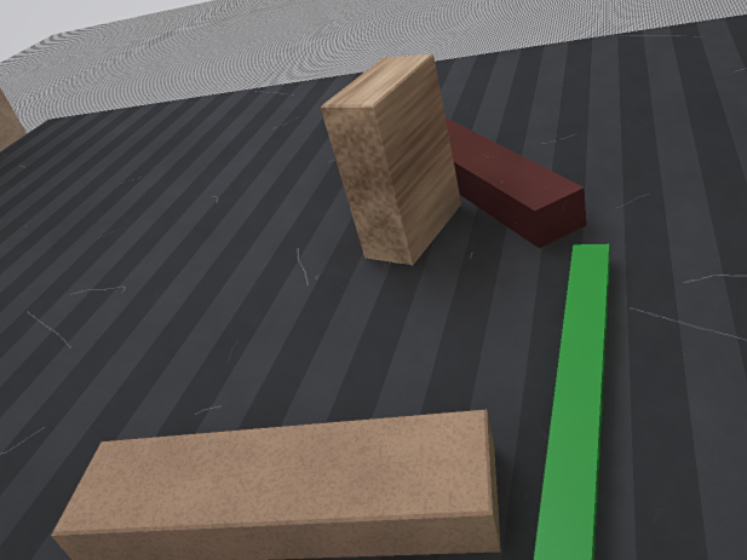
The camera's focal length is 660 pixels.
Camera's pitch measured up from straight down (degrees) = 55
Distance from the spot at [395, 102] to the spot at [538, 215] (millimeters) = 75
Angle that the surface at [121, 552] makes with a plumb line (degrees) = 0
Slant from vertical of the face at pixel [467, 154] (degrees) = 90
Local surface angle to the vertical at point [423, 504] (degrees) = 90
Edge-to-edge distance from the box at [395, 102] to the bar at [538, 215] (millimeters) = 5
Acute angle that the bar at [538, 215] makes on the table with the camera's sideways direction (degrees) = 65
